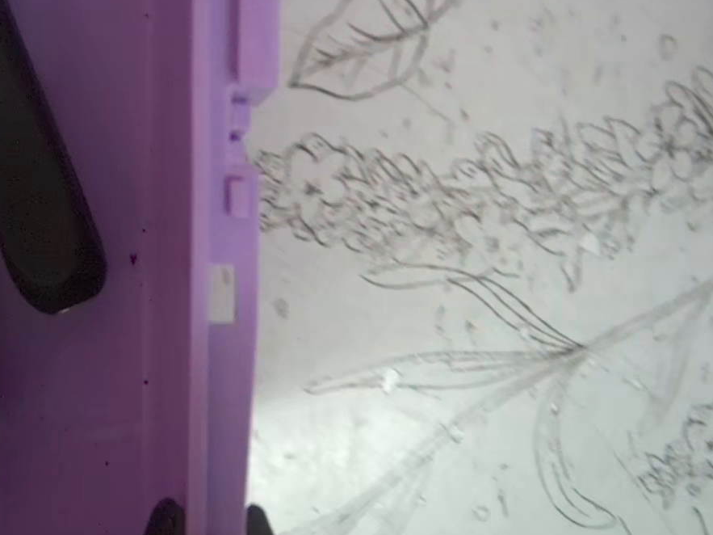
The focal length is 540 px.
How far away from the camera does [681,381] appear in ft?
0.662

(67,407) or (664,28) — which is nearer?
(67,407)

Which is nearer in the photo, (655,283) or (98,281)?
(98,281)

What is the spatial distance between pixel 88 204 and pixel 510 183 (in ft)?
0.386

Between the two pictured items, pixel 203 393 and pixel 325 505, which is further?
pixel 325 505

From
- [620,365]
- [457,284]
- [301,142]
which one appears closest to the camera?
[301,142]

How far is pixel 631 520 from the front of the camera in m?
0.201

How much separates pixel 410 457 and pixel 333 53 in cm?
10.8

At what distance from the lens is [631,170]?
0.186 metres

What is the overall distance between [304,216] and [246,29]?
76 mm

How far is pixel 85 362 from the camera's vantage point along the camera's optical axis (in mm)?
125

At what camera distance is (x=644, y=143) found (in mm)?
186

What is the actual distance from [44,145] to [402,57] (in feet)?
0.320

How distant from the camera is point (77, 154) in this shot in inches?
4.57

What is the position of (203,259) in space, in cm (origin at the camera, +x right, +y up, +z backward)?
(-2.1, 0.1, -7.2)

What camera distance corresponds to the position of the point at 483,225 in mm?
169

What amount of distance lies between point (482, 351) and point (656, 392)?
60 mm

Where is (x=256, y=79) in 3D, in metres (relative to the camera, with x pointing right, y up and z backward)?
(-0.015, 0.026, -0.077)

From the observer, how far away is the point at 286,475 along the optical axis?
6.08 inches

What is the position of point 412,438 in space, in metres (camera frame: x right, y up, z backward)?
(0.013, -0.045, -0.168)

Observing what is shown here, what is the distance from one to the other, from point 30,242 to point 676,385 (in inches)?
7.61

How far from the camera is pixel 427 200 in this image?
161 mm

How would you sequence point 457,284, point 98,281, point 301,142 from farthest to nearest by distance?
point 457,284
point 301,142
point 98,281
